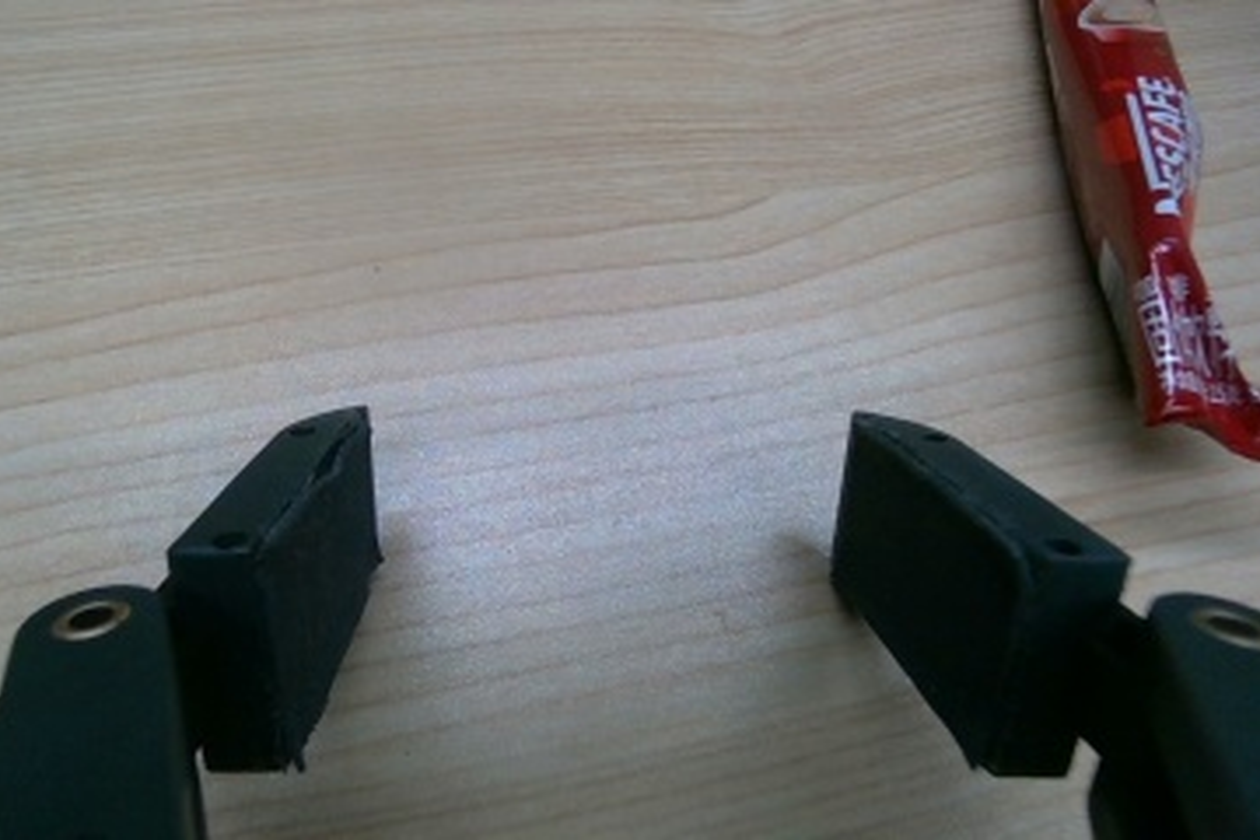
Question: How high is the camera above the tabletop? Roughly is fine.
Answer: 4 inches

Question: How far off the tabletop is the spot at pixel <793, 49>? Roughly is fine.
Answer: 0 inches

